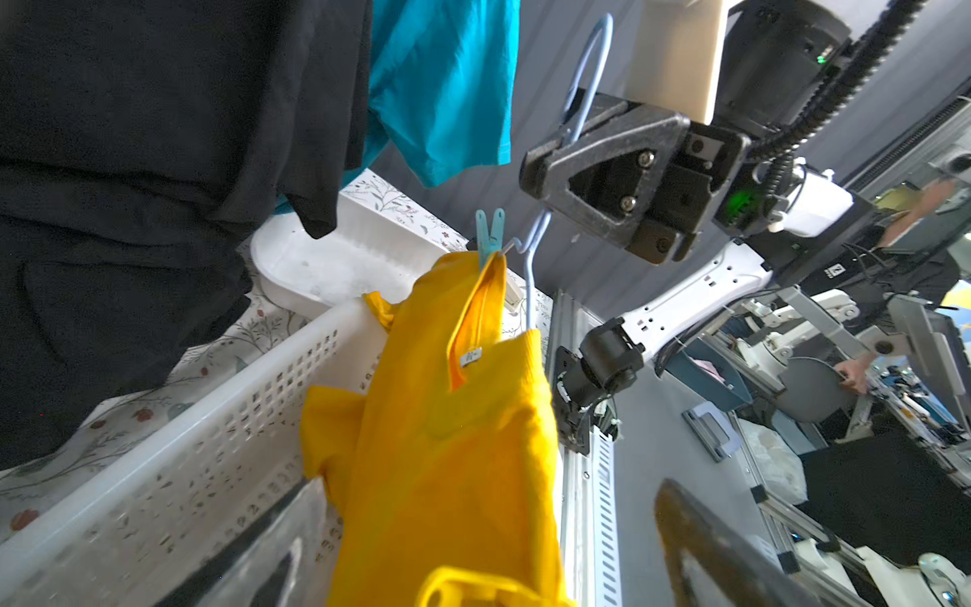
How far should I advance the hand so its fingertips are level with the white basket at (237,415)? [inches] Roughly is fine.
The forward distance from the fingertips along the gripper's pointing direction to the white basket at (237,415) is 5 in.
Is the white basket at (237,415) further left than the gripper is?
yes
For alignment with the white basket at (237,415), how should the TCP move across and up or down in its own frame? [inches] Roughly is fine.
The sideways and vertical offset from the gripper's axis to the white basket at (237,415) is 7 in left and 3 in down.
